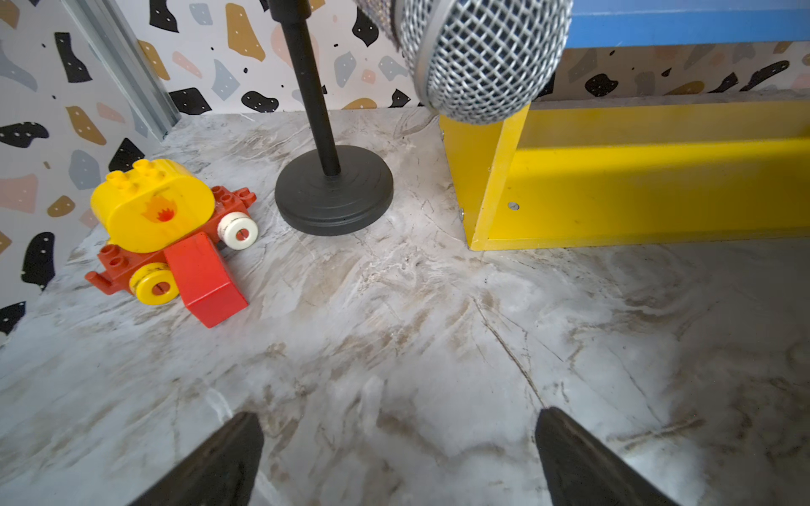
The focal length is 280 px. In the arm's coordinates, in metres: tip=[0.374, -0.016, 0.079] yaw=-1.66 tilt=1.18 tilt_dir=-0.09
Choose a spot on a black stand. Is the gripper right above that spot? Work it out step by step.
Black stand: pixel (333, 193)
Where the gripper would land: (401, 461)
Gap right in the image: about -0.058 m
Gap up in the image: about 0.185 m
Image right, in the arm's axes = (cos(yaw), sin(yaw)) = (cos(-1.66), sin(-1.66)) = (-0.089, -0.996)
Image up, in the arm's axes = (-sin(yaw), cos(yaw)) = (0.996, -0.089)
Move = gap right * image right + gap up * image up = -0.058 * (-0.089, -0.996) + 0.185 * (0.996, -0.089) = (0.189, 0.041) m
New position = tip + move = (0.374, -0.016) + (0.189, 0.041) = (0.563, 0.025) m
Distance to move = sqrt(0.189^2 + 0.041^2) = 0.193 m
Lined up (within 0.02 m)? 0.193 >= 0.02, so no
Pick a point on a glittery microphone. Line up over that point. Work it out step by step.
Glittery microphone: pixel (481, 57)
Where the gripper would land: (401, 461)
Gap right in the image: about 0.025 m
Gap up in the image: about 0.072 m
Image right, in the arm's axes = (cos(yaw), sin(yaw)) = (cos(-1.66), sin(-1.66)) = (-0.089, -0.996)
Image up, in the arm's axes = (-sin(yaw), cos(yaw)) = (0.996, -0.089)
Move = gap right * image right + gap up * image up = 0.025 * (-0.089, -0.996) + 0.072 * (0.996, -0.089) = (0.069, -0.031) m
New position = tip + move = (0.374, -0.016) + (0.069, -0.031) = (0.443, -0.047) m
Distance to move = sqrt(0.069^2 + (-0.031)^2) = 0.076 m
Lined up before moving (within 0.02 m)? 0.076 >= 0.02, so no
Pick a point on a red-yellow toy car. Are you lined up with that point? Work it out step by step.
Red-yellow toy car: pixel (166, 237)
Where the gripper would land: (401, 461)
Gap right in the image: about -0.163 m
Gap up in the image: about 0.120 m
Image right, in the arm's axes = (cos(yaw), sin(yaw)) = (cos(-1.66), sin(-1.66)) = (-0.089, -0.996)
Image up, in the arm's axes = (-sin(yaw), cos(yaw)) = (0.996, -0.089)
Move = gap right * image right + gap up * image up = -0.163 * (-0.089, -0.996) + 0.120 * (0.996, -0.089) = (0.134, 0.152) m
New position = tip + move = (0.374, -0.016) + (0.134, 0.152) = (0.508, 0.136) m
Distance to move = sqrt(0.134^2 + 0.152^2) = 0.203 m
Lined up (within 0.02 m)? 0.203 >= 0.02, so no
